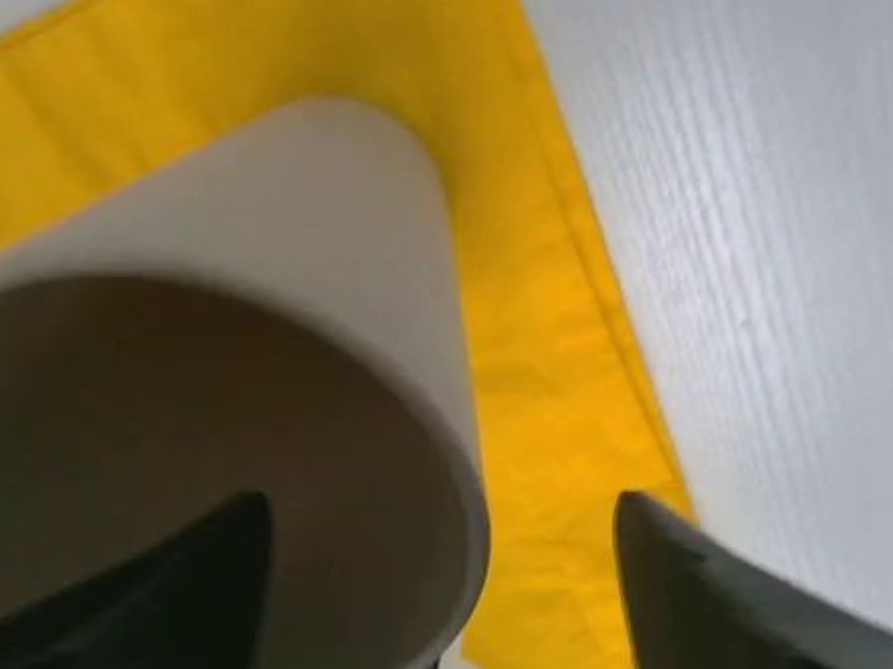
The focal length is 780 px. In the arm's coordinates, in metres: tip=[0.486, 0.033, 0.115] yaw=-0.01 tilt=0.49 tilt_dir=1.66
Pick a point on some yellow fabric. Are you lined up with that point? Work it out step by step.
Yellow fabric: pixel (388, 8)
Where the gripper would land: (461, 343)
Offset right in the image ~ -0.020 m
Offset up in the image ~ 0.092 m
Image right, in the arm's axes = (cos(yaw), sin(yaw)) = (cos(-0.01), sin(-0.01)) = (1.000, -0.010)
Image up, in the arm's axes = (-sin(yaw), cos(yaw)) = (0.010, 1.000)
Move = offset right * image right + offset up * image up = -0.020 * (1.000, -0.010) + 0.092 * (0.010, 1.000) = (-0.019, 0.092) m
New position = tip + move = (0.486, 0.033) + (-0.019, 0.092) = (0.467, 0.125) m
Length of the move = sqrt((-0.019)**2 + 0.092**2) = 0.094 m
Lined up (within 0.02 m)? 0.094 >= 0.02, so no
